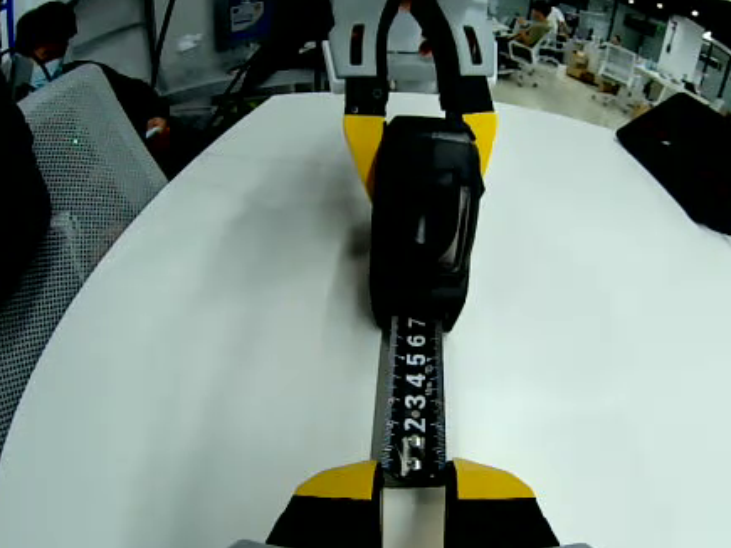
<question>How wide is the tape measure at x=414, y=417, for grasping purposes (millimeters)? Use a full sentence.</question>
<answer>The real width of the tape measure at x=414, y=417 is roughly 22 millimeters.</answer>
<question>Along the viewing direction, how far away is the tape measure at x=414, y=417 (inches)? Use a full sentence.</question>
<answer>From the viewpoint of this photo, the tape measure at x=414, y=417 is 5.2 inches away.</answer>
